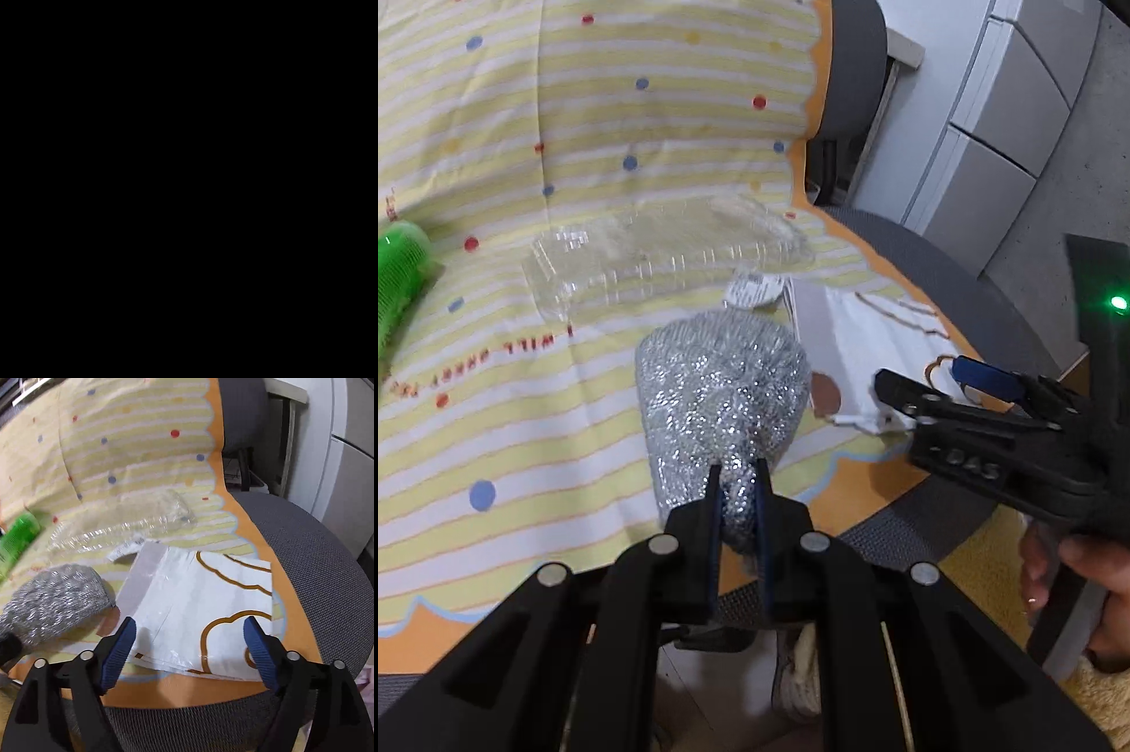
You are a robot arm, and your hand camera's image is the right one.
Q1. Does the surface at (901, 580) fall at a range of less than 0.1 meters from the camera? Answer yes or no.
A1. yes

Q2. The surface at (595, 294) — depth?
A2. 0.21 meters from the camera.

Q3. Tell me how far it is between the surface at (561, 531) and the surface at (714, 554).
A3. Around 0.09 meters.

